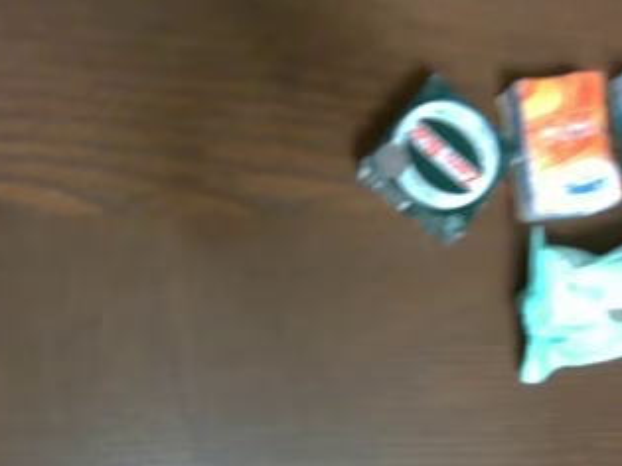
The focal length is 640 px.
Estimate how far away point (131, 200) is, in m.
0.325
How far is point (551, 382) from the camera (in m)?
0.364
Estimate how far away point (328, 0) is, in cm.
34.6
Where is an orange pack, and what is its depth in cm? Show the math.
Position in the image: (567, 176)
Endpoints: (550, 78), (573, 215)
Size in pixels = √((573 - 550)² + (215 - 78)²) = 139 px
Physical size ≈ 7.3 cm
Depth = focal length · physical size / size in pixels = 640 · 7.3 / 139 = 33.6 cm
